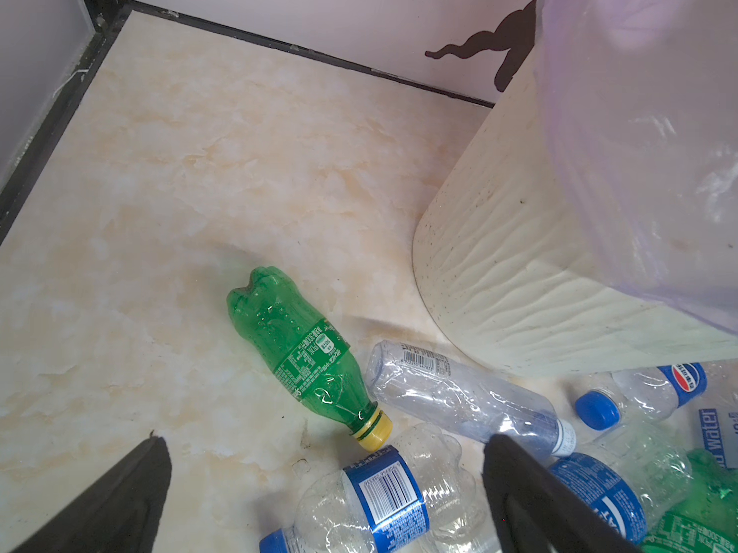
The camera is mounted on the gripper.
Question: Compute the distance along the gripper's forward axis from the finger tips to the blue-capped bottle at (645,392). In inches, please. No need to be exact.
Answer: 7 inches more.

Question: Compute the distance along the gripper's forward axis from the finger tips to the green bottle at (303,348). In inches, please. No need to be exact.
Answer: 6 inches more.

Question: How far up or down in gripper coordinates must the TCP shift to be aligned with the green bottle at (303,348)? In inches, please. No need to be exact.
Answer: Go 3 inches down.

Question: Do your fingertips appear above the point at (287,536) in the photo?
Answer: Yes.

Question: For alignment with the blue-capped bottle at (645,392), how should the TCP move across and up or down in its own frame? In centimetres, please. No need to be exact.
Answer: Go 31 centimetres right and 15 centimetres down.

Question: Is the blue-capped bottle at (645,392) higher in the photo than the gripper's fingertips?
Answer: Yes.

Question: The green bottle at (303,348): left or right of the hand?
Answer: The green bottle at (303,348)? left.

